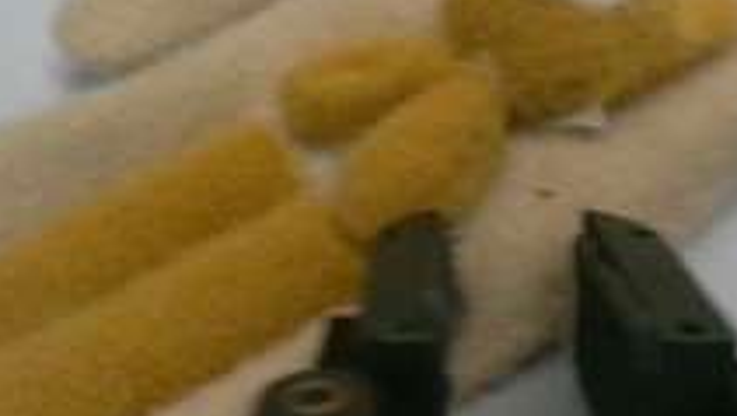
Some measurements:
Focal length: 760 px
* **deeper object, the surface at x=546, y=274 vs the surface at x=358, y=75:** surface at x=358, y=75
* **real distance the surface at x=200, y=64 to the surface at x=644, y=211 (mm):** 73
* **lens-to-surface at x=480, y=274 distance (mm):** 92
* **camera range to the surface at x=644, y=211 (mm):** 109
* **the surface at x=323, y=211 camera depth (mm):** 109
